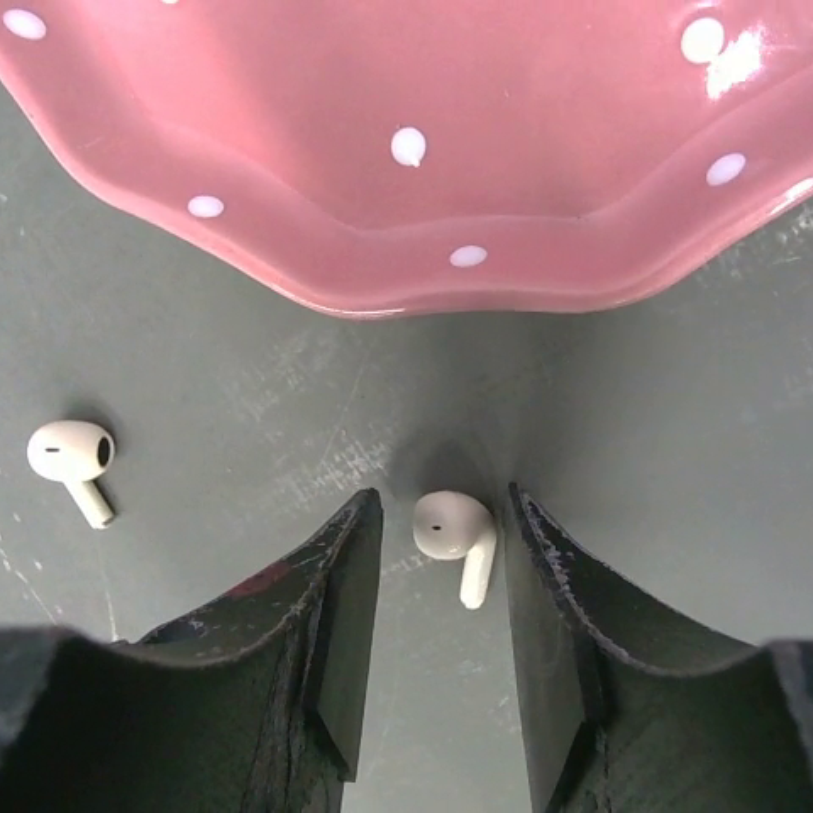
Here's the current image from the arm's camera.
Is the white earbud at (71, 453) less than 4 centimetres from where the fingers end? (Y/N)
N
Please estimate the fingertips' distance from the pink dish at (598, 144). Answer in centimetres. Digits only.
8.0
